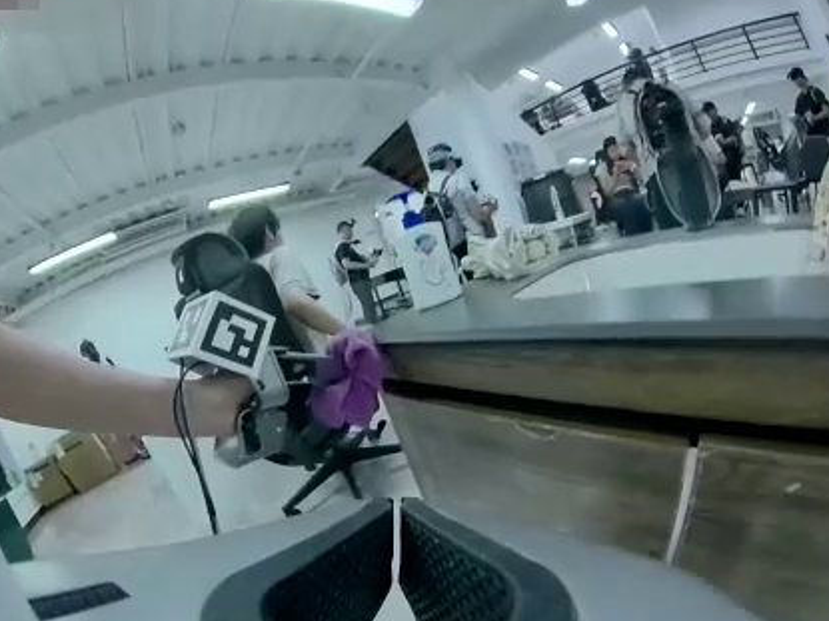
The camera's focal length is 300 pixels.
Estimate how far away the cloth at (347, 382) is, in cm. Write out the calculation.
Actual size ≈ 13.1 cm
Edge pixels: (338, 427), (358, 329)
Apparent size = √((358 − 338)² + (427 − 329)²) = 100 px
Distance from the camera = focal length × actual size / apparent size = 300 × 13.1 / 100 = 39.3 cm
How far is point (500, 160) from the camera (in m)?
2.629
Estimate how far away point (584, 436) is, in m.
0.225
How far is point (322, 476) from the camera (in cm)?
124.5
